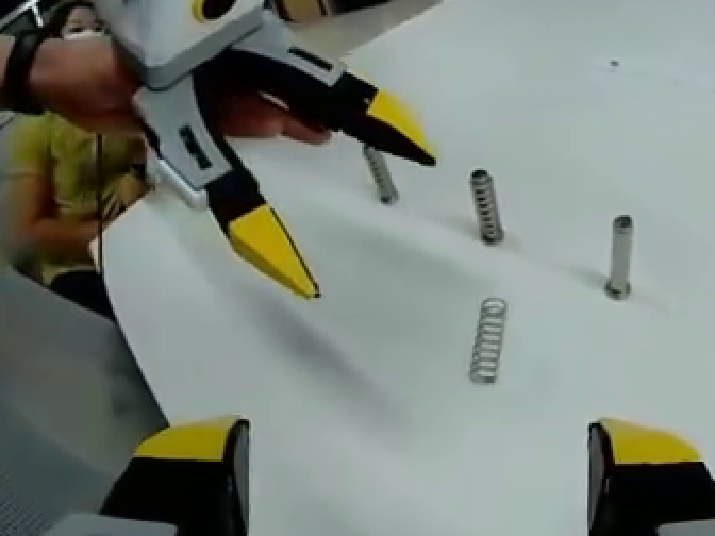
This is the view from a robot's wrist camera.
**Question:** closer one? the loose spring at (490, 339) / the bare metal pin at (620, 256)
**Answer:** bare metal pin

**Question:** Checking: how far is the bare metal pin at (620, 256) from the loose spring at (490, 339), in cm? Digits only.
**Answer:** 9.1

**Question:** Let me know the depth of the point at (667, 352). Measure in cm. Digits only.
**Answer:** 20.4

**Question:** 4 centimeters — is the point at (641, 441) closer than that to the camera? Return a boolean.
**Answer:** False

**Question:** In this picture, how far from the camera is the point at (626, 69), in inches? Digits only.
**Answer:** 16.6

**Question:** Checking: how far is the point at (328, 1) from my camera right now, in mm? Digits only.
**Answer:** 4519

